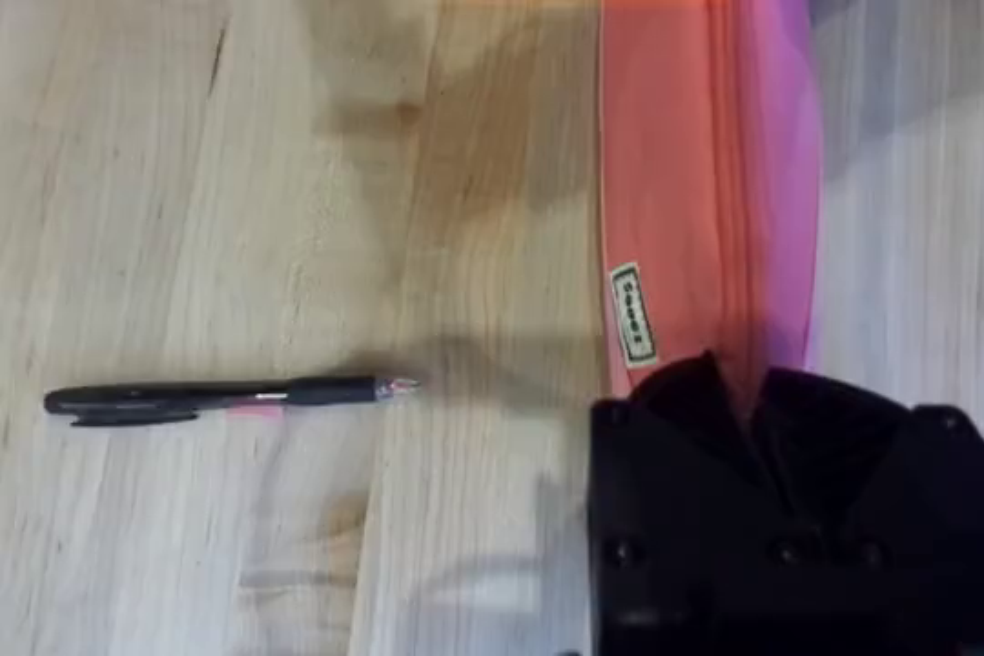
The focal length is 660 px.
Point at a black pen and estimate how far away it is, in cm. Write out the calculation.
Position in the image: (148, 403)
Endpoints: (46, 407), (396, 395)
Apparent size = sqrt((396 - 46)**2 + (407 - 395)**2) = 350 px
Actual size ~ 13.4 cm
Depth = focal length * actual size / apparent size = 660 * 13.4 / 350 = 25.3 cm
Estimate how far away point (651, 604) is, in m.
0.104
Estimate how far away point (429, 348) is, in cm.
27.6
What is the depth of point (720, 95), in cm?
20.0
